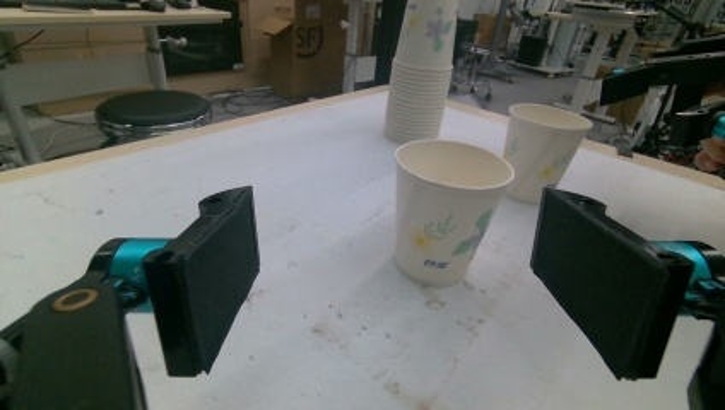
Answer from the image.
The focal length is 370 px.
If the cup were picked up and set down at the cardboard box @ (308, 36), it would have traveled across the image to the left.
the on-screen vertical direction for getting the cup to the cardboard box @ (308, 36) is up
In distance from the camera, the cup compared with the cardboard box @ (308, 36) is closer.
